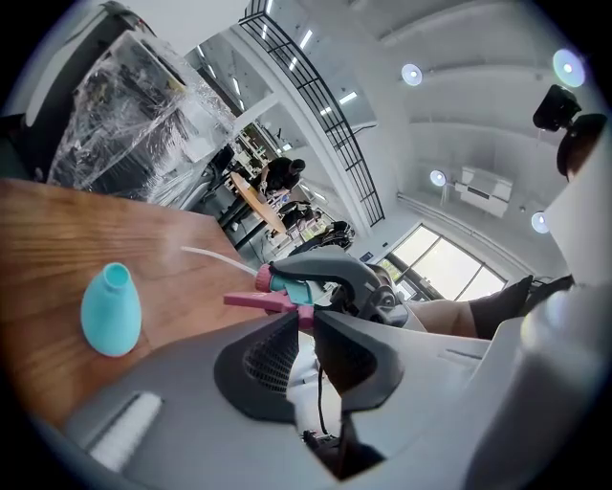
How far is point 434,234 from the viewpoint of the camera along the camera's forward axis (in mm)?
3726

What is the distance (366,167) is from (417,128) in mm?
1928

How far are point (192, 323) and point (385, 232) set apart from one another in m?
5.36

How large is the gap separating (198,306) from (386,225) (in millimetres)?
5525

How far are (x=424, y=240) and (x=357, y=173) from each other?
300.1cm

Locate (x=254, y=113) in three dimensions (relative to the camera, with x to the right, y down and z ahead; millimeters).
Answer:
(-1100, -2765, 2438)

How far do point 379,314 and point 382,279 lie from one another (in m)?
0.04

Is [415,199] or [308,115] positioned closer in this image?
[308,115]

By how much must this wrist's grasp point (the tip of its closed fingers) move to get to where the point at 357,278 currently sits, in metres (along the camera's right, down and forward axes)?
(0.043, -0.016, 0.025)

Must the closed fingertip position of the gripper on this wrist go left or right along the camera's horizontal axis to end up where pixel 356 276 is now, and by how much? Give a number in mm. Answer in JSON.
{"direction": "right", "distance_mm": 42}

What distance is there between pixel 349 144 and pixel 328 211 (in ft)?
7.89

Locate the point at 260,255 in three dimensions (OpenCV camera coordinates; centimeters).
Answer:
(-83.3, 26.4, 260.0)

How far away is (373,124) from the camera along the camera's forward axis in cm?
337.8

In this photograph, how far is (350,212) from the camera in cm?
431.0

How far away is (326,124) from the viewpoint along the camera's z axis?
3099mm

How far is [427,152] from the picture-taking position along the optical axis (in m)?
3.08

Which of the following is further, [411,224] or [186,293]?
[411,224]

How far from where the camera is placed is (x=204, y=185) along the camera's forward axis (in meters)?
1.08

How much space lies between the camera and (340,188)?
3.81 m

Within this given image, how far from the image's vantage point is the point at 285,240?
3.55 m

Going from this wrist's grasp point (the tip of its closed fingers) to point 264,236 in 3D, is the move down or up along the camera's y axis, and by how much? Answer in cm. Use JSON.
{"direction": "up", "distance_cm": 14.8}

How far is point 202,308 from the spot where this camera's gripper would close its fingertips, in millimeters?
287

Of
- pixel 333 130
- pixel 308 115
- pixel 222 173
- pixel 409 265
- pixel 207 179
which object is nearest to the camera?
pixel 207 179

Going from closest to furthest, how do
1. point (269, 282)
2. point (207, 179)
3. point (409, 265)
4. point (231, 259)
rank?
point (269, 282)
point (231, 259)
point (207, 179)
point (409, 265)

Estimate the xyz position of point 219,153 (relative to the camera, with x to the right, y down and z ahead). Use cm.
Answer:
(-77.5, -78.6, 107.5)

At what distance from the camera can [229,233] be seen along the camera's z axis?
6.505 ft
